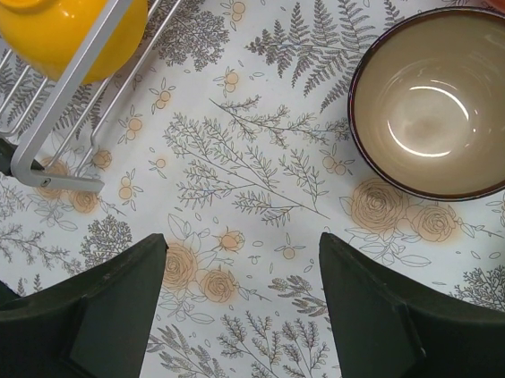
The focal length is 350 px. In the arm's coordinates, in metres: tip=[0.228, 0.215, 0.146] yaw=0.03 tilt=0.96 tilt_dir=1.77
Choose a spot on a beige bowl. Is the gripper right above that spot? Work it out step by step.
Beige bowl: at (440, 99)
Spot straight below the gripper: (283, 232)
Offset right in the image ~ 0.115 m
Offset up in the image ~ 0.095 m
Image right, in the arm's axes = (cos(yaw), sin(yaw)) = (cos(0.03), sin(0.03)) = (1.000, 0.030)
Image up, in the arm's axes = (-sin(yaw), cos(yaw)) = (-0.030, 1.000)
Move = offset right * image right + offset up * image up = 0.115 * (1.000, 0.030) + 0.095 * (-0.030, 1.000) = (0.112, 0.098) m
New position = tip + move = (0.228, 0.215) + (0.112, 0.098) = (0.340, 0.313) m
Distance to move = sqrt(0.112**2 + 0.098**2) = 0.149 m
Lined up (within 0.02 m)? 0.149 >= 0.02, so no
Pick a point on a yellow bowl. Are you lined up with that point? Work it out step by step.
Yellow bowl: at (44, 16)
Spot straight below the gripper: (283, 232)
Offset right in the image ~ -0.134 m
Offset up in the image ~ 0.136 m
Image right, in the arm's axes = (cos(yaw), sin(yaw)) = (cos(0.03), sin(0.03)) = (1.000, 0.030)
Image up, in the arm's axes = (-sin(yaw), cos(yaw)) = (-0.030, 1.000)
Move = offset right * image right + offset up * image up = -0.134 * (1.000, 0.030) + 0.136 * (-0.030, 1.000) = (-0.138, 0.132) m
New position = tip + move = (0.228, 0.215) + (-0.138, 0.132) = (0.090, 0.347) m
Distance to move = sqrt((-0.138)**2 + 0.132**2) = 0.191 m
Lined up (within 0.02 m)? 0.191 >= 0.02, so no
